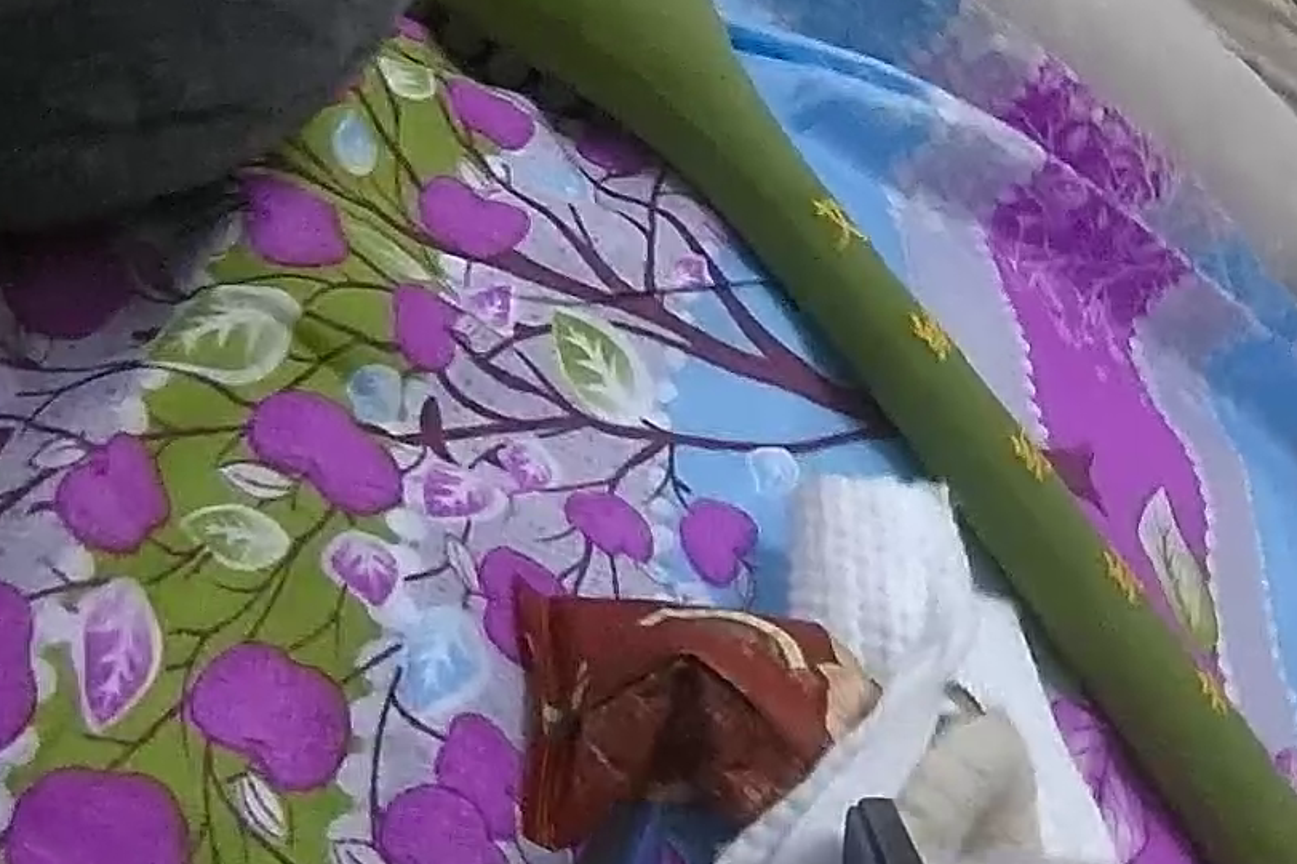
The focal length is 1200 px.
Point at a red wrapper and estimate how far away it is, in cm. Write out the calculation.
Position in the image: (717, 709)
Endpoints: (529, 720), (864, 707)
Span in pixels = √((864 − 529)² + (720 − 707)²) = 335 px
True span ≈ 5.3 cm
Depth = focal length × true span / span in pixels = 1200 × 5.3 / 335 = 19.0 cm
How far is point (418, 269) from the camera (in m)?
0.229
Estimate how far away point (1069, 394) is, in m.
0.364
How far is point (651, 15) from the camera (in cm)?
29.6
